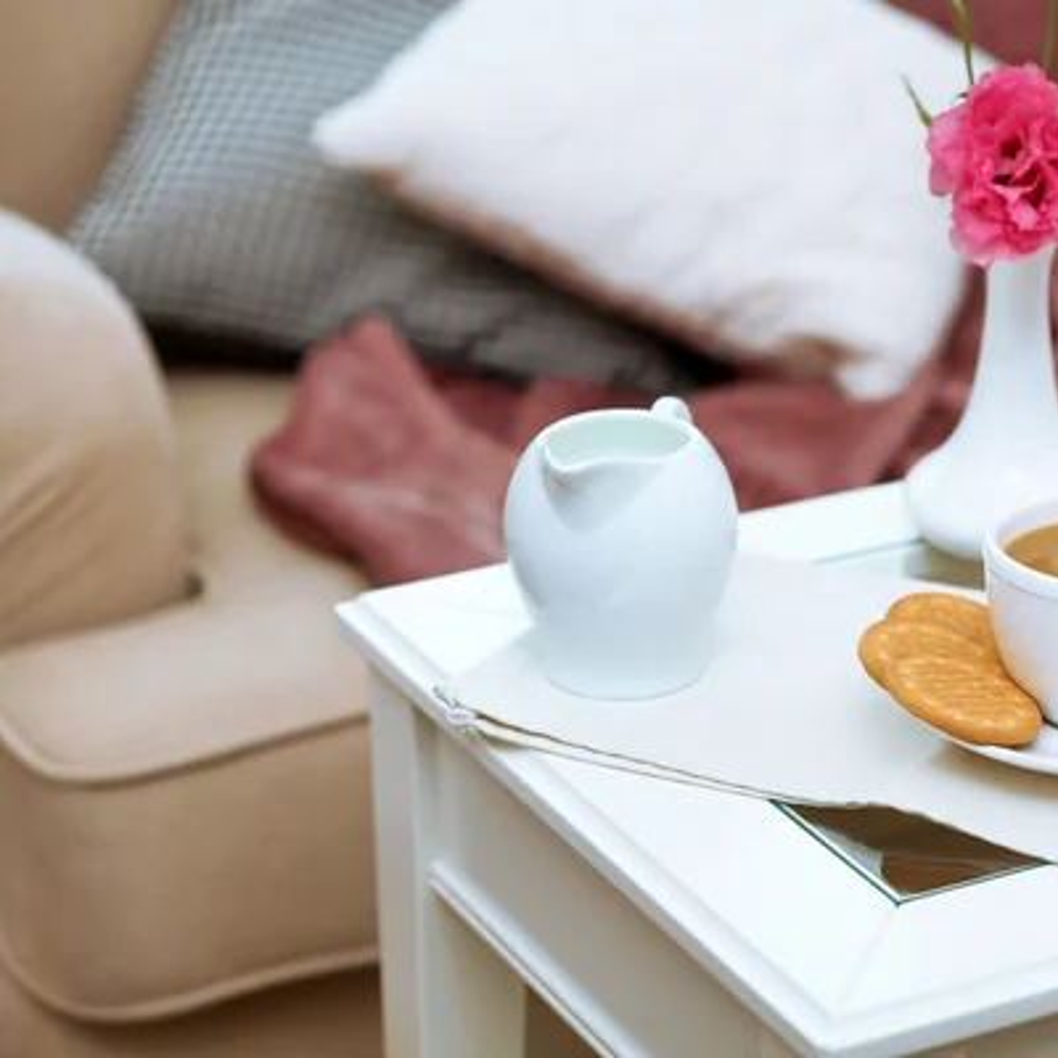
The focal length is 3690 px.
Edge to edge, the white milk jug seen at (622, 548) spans 8.0 centimeters.
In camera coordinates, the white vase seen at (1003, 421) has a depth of 145.7 centimeters.
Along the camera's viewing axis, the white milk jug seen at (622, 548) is 130.2 centimeters out.
